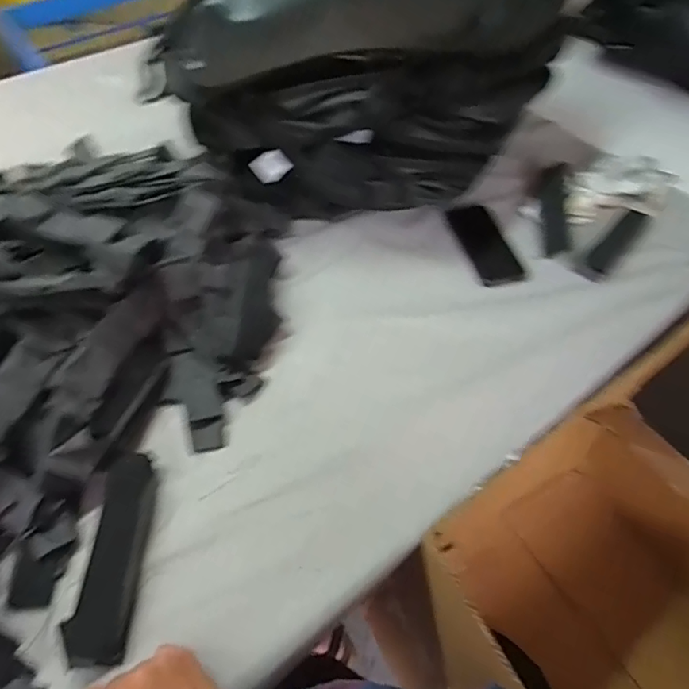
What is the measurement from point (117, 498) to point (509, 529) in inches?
30.38

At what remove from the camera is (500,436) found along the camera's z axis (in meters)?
0.57

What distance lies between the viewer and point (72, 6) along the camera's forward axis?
5.494 feet

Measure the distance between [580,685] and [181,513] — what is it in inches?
29.74

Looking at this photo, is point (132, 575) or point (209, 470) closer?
point (132, 575)

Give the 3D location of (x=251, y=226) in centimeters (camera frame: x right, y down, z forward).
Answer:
(-13.3, -16.8, 72.5)

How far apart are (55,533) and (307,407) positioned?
287 mm

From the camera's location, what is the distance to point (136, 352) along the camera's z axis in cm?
58.6

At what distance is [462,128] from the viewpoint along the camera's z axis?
73.5cm

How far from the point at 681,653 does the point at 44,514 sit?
896mm

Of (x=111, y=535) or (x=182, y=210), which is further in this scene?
(x=182, y=210)

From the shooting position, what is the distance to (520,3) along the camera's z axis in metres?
0.71

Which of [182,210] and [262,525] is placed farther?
[182,210]

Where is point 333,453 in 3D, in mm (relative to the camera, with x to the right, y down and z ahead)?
(-12, 123, 573)

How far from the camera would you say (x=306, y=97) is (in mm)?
640

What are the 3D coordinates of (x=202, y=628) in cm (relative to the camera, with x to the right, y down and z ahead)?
(-13.4, 26.7, 47.9)

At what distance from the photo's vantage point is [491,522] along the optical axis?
1021 mm

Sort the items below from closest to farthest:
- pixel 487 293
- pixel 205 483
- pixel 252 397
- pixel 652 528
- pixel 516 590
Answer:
1. pixel 205 483
2. pixel 252 397
3. pixel 487 293
4. pixel 652 528
5. pixel 516 590

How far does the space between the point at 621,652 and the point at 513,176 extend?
0.80 metres

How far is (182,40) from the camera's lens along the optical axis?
73.3cm

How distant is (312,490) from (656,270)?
0.58 meters

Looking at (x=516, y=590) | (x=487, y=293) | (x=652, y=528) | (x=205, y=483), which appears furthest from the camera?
(x=516, y=590)

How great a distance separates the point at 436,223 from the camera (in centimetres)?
80.2
